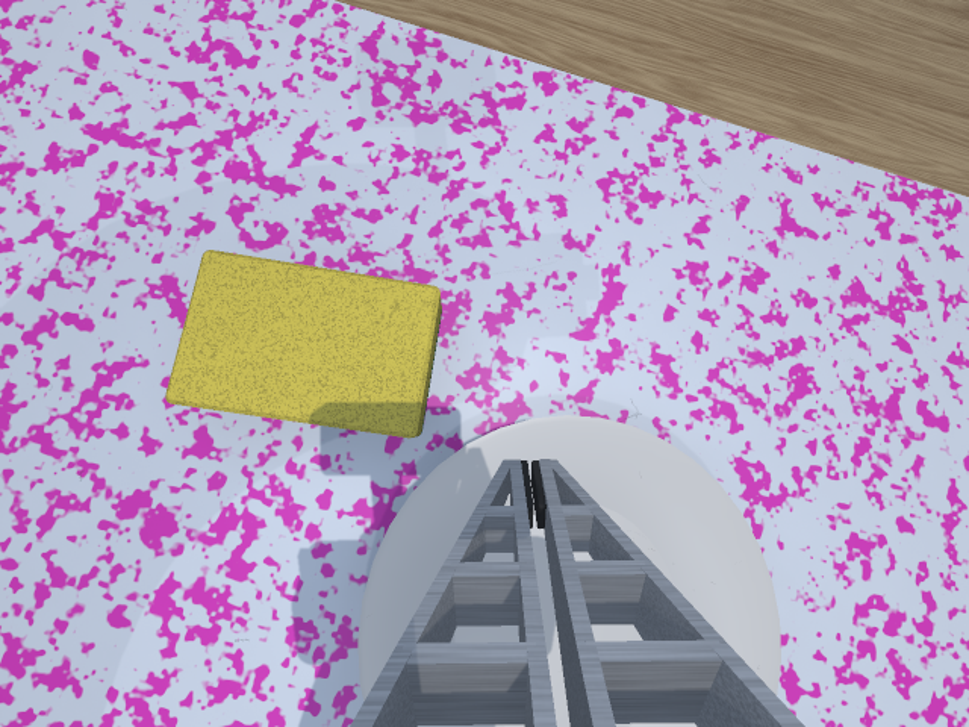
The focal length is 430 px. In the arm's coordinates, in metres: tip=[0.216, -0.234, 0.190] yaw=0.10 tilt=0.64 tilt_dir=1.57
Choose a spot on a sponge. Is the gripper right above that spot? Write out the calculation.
Sponge: at (308, 346)
Where the gripper would land if lowered vertically: (491, 449)
Offset right in the image ≈ -0.085 m
Offset up in the image ≈ 0.049 m
Image right, in the arm's axes = (cos(yaw), sin(yaw)) = (cos(0.10), sin(0.10)) = (0.995, 0.100)
Image up, in the arm's axes = (-sin(yaw), cos(yaw)) = (-0.100, 0.995)
Move = offset right × image right + offset up × image up = -0.085 × (0.995, 0.100) + 0.049 × (-0.100, 0.995) = (-0.089, 0.040) m
New position = tip + move = (0.216, -0.234) + (-0.089, 0.040) = (0.127, -0.194) m
Distance to move = √((-0.089)² + 0.040²) = 0.098 m
Lined up (within 0.02 m)? 0.098 ≥ 0.02, so no
